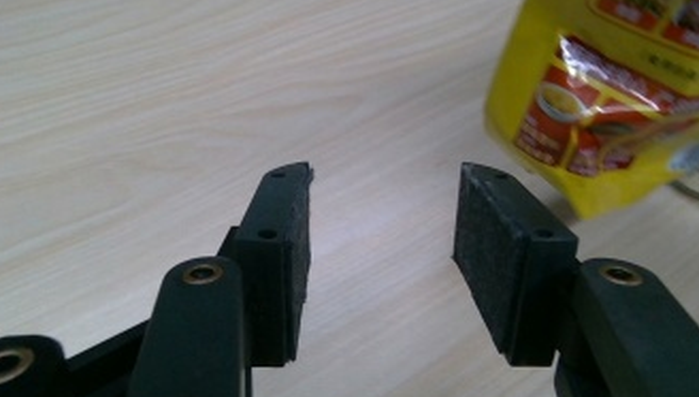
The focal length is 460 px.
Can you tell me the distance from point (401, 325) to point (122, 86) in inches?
7.43

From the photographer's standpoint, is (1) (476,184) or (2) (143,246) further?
(2) (143,246)

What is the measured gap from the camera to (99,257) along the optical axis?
0.18m

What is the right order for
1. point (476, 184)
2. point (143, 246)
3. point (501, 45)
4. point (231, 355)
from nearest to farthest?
point (231, 355), point (476, 184), point (143, 246), point (501, 45)

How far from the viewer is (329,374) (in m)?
0.16

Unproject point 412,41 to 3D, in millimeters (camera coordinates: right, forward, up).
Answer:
(39, 290, 98)

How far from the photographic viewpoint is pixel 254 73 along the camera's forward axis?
0.848ft

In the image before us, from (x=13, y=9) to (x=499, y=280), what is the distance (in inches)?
12.86

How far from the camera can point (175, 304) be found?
0.199 ft

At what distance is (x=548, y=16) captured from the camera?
14.1 cm

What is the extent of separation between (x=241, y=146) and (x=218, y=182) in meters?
0.03

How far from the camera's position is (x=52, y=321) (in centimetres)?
16.6

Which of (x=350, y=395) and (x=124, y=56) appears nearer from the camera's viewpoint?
(x=350, y=395)

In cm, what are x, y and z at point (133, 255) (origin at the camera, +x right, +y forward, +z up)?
(-8.6, 18.5, -2.3)

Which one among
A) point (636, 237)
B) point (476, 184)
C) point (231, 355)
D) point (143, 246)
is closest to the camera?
point (231, 355)

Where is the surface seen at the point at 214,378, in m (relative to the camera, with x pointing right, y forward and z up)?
(-0.015, 0.049, -0.019)

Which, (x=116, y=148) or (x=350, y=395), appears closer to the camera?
(x=350, y=395)

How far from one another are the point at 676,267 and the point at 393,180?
5.15 inches

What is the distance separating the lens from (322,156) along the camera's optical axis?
0.23 meters

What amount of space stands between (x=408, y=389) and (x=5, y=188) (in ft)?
0.61

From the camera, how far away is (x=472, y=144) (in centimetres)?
23.9

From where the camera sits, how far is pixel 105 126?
0.23 meters

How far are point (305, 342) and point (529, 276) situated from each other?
111mm
